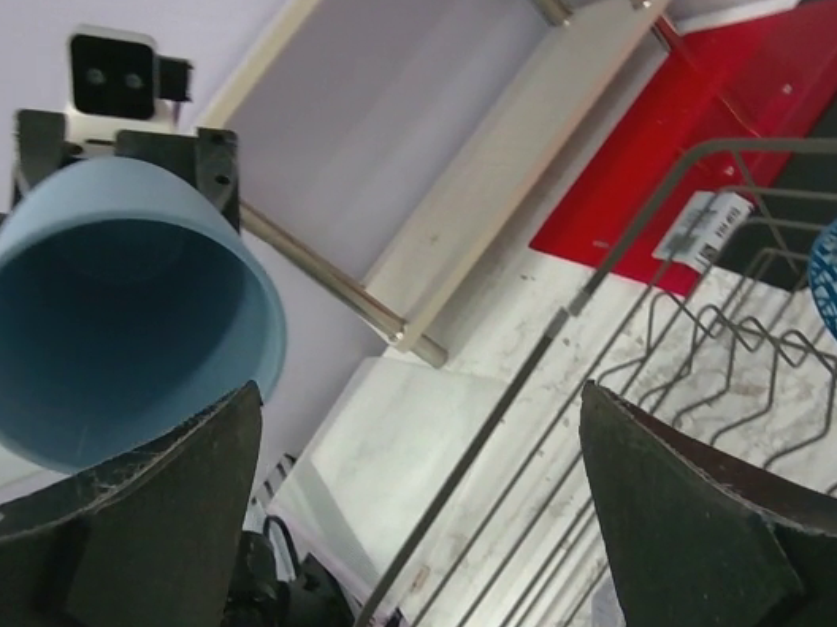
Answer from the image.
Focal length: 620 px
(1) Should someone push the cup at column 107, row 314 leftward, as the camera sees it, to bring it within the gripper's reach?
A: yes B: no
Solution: B
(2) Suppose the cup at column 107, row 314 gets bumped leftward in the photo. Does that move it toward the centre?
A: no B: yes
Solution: A
